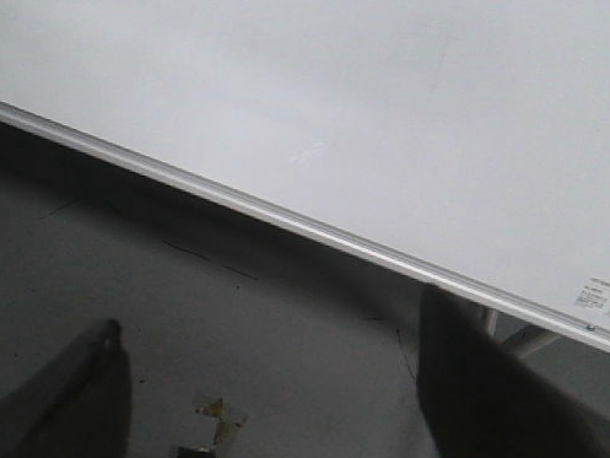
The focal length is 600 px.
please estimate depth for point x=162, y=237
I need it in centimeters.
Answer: 119.3 cm
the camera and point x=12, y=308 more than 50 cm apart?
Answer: yep
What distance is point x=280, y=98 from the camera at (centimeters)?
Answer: 42.9 cm
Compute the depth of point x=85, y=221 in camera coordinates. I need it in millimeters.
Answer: 1189 mm
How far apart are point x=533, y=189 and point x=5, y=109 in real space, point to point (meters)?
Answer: 0.415 m
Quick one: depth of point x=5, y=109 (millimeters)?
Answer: 487 mm
